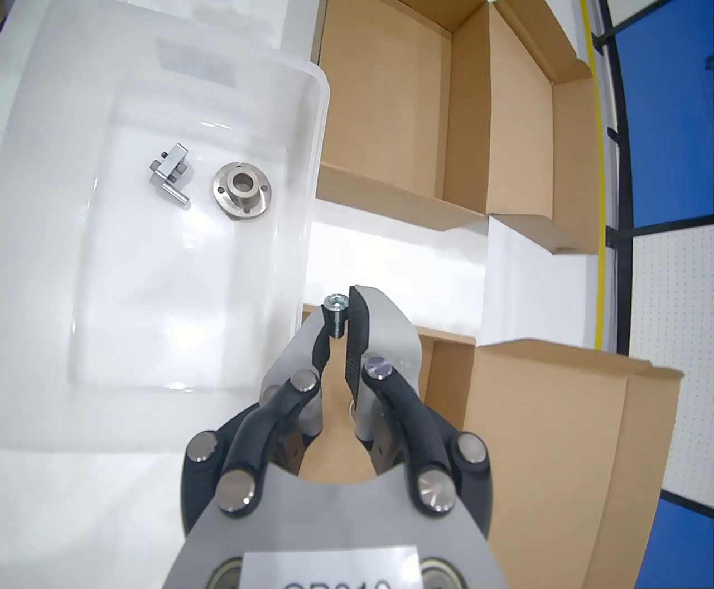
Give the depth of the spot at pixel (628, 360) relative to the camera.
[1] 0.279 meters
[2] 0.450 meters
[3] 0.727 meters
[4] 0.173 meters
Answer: [1]
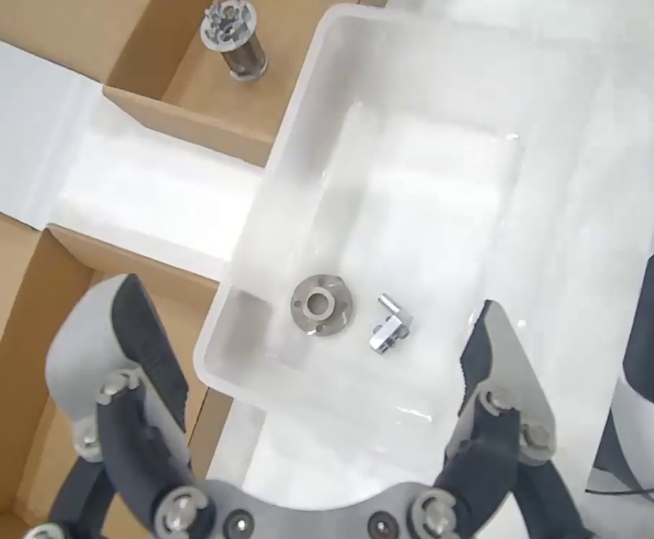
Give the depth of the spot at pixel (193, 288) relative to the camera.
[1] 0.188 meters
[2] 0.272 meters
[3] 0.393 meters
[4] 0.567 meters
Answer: [2]
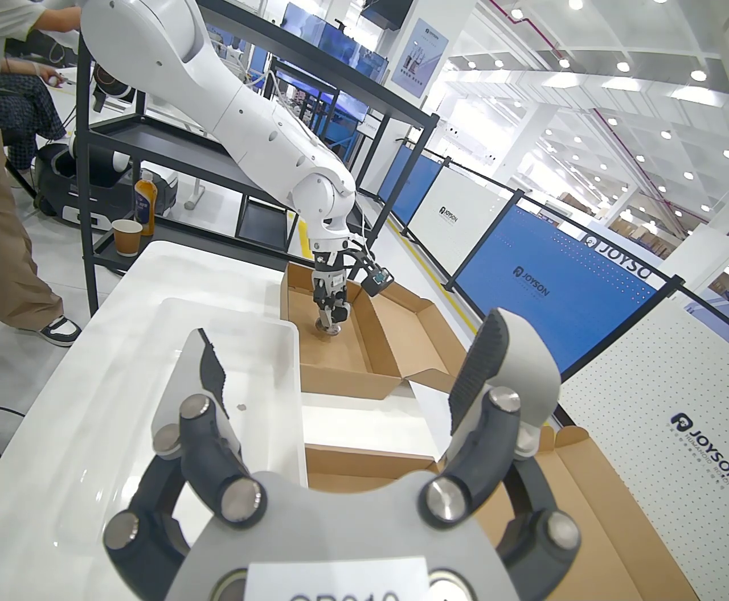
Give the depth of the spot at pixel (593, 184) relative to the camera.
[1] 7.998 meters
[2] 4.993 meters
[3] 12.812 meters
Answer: [2]
